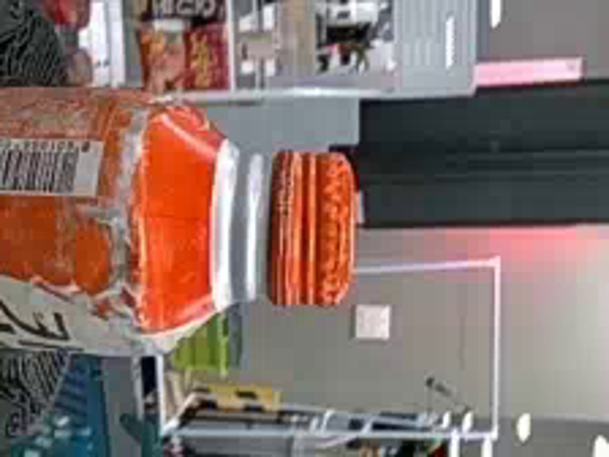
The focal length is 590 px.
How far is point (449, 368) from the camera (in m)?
2.17
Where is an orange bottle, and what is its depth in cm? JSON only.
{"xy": [25, 218], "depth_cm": 12.0}
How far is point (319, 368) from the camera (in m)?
2.27
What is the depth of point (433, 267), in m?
1.99
